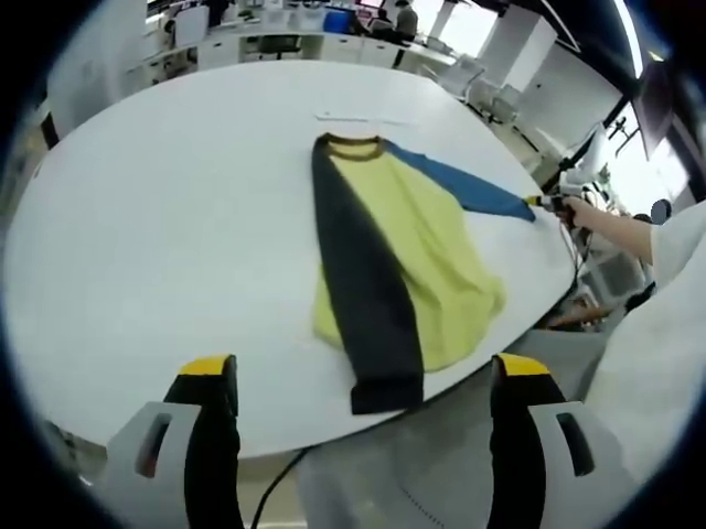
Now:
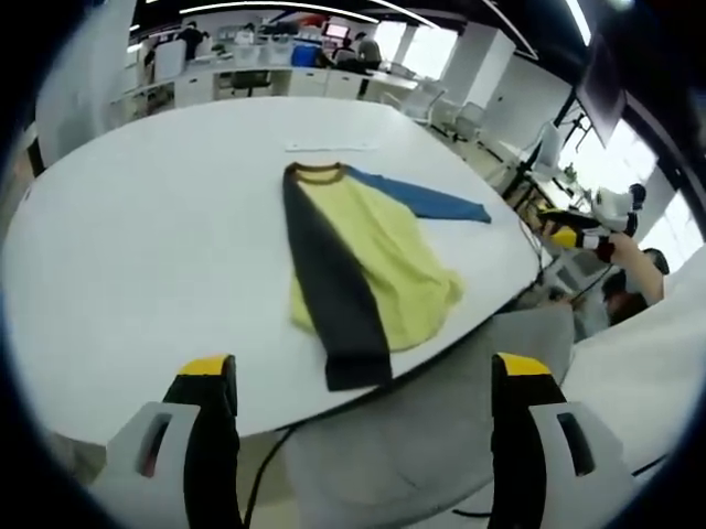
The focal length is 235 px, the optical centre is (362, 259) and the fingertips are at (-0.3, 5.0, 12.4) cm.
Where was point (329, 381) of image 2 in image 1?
[354, 404]
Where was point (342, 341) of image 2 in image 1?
[374, 360]
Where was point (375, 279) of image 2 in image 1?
[415, 283]
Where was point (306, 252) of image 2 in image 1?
[335, 245]
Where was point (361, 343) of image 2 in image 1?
[394, 363]
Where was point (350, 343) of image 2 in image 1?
[382, 363]
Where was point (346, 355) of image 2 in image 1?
[378, 377]
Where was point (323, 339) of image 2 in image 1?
[352, 358]
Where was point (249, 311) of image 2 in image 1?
[265, 314]
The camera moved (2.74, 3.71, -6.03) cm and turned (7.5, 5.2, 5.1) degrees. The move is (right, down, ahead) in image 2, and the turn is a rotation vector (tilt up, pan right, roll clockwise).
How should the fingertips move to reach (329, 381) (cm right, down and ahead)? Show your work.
Same point in image 1: (354, 404)
Lens distortion: too large to triangulate
Depth ≈ 26.0 cm
Right of the camera ≈ -4.0 cm
Down from the camera ≈ 15.0 cm
Offset = (right, down, depth) - fingertips = (-4.0, 15.0, 26.0) - (-0.3, 5.0, 12.4) = (-3.7, 10.0, 13.6) cm
Between the fingers? no
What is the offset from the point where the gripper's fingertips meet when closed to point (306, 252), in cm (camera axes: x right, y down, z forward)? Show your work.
Same point in image 1: (335, 245)
Lens distortion: small
Corrected for the turn = (335, 245) rotated by (-7.5, -5.2, -5.1) degrees = (313, 279)
Shift in y = 279 - 252 = 27 px
Pixels from centre = 279 - 259 = 20 px
Depth = (focal length * move down - pixels from centre * move ahead) / shift = (235 * 3.71 - 20 * (-6.03)) / 27 = (871.85 - (-120.6)) / 27 = 992.45 / 27 = 36.8 cm
Right of the camera ≈ -9.0 cm
Down from the camera ≈ -1.1 cm
Offset = (right, down, depth) - fingertips = (-9.0, -1.1, 36.8) - (-0.3, 5.0, 12.4) = (-8.7, -6.1, 24.4) cm
Between the fingers? no
